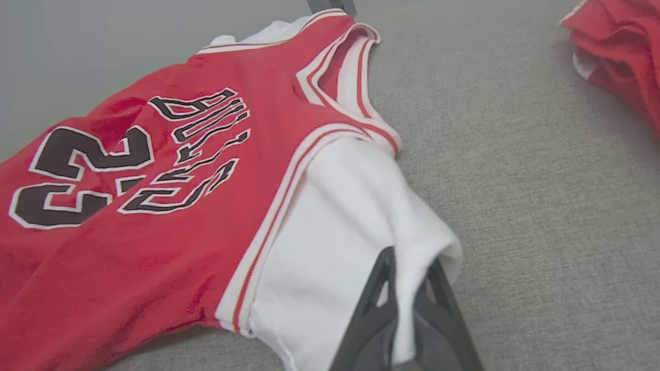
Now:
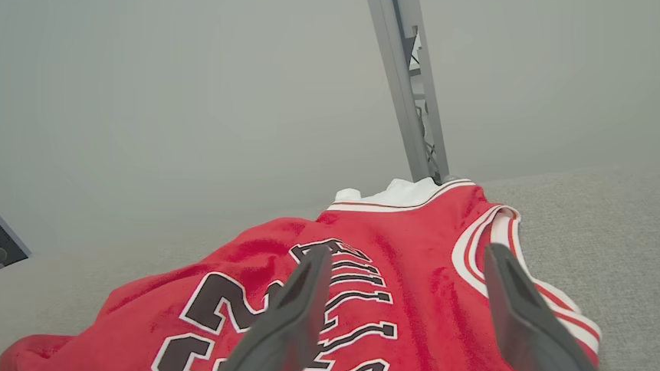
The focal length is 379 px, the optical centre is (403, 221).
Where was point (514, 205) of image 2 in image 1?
[394, 32]
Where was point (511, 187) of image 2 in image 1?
[399, 13]
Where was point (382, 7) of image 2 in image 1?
out of view
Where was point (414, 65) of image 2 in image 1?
out of view
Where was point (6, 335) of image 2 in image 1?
out of view
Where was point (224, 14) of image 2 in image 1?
out of view
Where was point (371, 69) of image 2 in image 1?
out of view
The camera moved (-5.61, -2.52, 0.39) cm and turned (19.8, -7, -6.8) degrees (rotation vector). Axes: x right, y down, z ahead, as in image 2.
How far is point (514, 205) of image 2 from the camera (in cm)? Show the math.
Same point in image 1: (394, 32)
Lens distortion: small
Corrected for the turn = (394, 32) rotated by (-19.8, 7, 6.8) degrees = (452, 178)
Parallax in x = 452 - 514 = -62 px
Pixels from centre = 452 - 403 = 49 px
Depth = (focal length × move right - pixels from centre × move ahead) / parallax = (379 × (-5.61) - 49 × 0.39) / (-62) = (-2126.19 - 19.11) / (-62) = -2145.3 / (-62) = 34.6 cm
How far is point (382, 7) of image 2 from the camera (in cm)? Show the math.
Same point in image 1: out of view, so can't triangulate
Depth ≈ 57.6 cm
